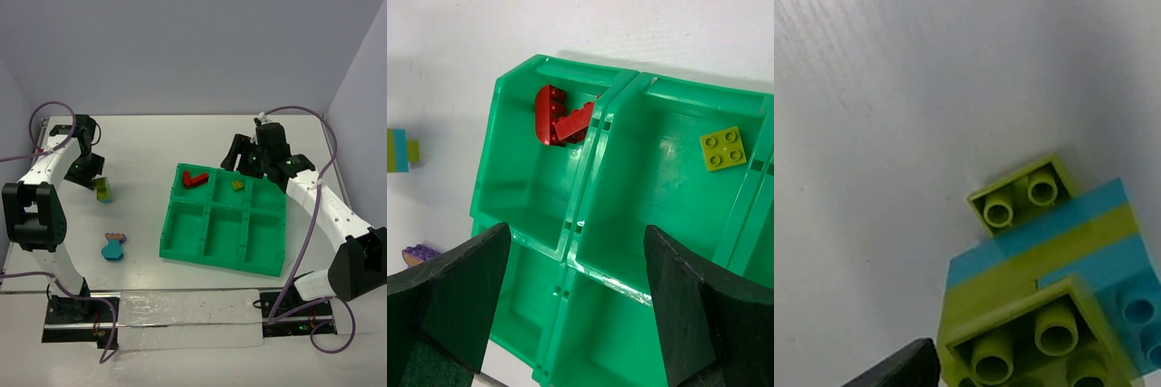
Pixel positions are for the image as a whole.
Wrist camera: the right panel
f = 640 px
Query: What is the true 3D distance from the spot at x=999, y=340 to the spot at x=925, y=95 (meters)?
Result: Around 0.101 m, point to point.
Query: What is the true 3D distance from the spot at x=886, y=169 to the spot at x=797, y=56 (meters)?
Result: Around 0.044 m, point to point.
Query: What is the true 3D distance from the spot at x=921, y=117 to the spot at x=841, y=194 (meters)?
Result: Around 0.041 m, point to point.
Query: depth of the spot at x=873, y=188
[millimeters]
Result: The spot at x=873, y=188 sits about 236 mm away.
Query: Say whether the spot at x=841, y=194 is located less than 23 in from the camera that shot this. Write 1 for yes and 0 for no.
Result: 1
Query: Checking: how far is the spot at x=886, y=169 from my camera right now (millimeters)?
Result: 233 mm or so.
